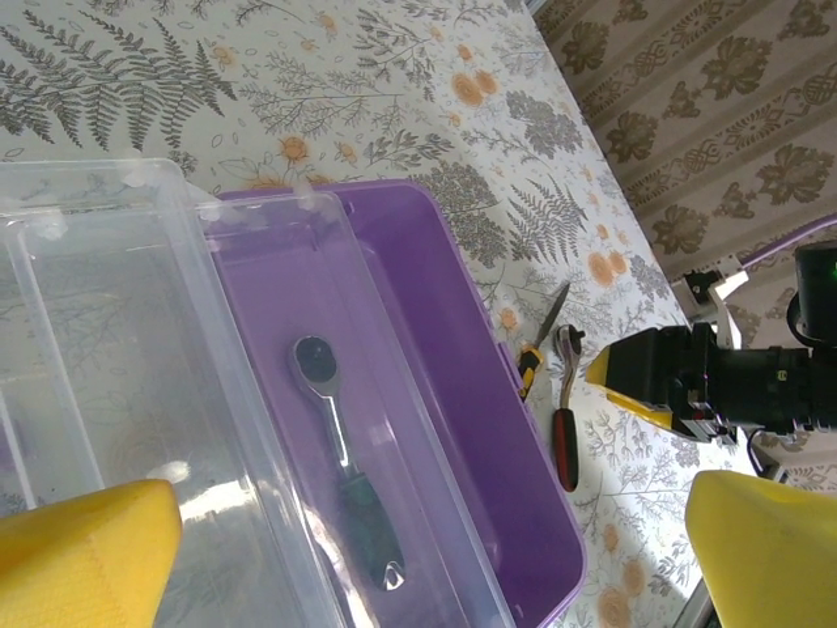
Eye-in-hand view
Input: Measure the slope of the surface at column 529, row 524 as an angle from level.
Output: 88°
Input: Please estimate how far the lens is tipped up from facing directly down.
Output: 41°
